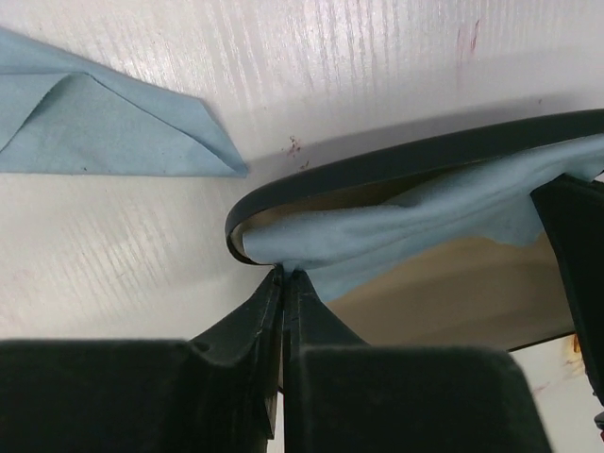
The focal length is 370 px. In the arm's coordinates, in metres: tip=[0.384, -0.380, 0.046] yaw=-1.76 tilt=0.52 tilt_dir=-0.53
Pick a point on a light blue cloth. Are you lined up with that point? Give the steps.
Light blue cloth: pixel (76, 117)
Going straight down, the gripper lands at: (280, 250)
Gap right in the picture ≈ -0.073 m
Gap up in the picture ≈ 0.062 m
Picture right, in the arm's axes = (cos(yaw), sin(yaw)) = (cos(-1.76), sin(-1.76)) = (-0.188, -0.982)
Picture up, in the arm's axes = (-sin(yaw), cos(yaw)) = (0.982, -0.188)
Move = gap right · picture right + gap up · picture up = -0.073 · (-0.188, -0.982) + 0.062 · (0.982, -0.188) = (0.075, 0.060) m
Goal = tip + move = (0.384, -0.380) + (0.075, 0.060) = (0.459, -0.320) m
Distance to move = √(0.075² + 0.060²) = 0.096 m
Lined up (within 0.02 m)? 0.096 ≥ 0.02, so no
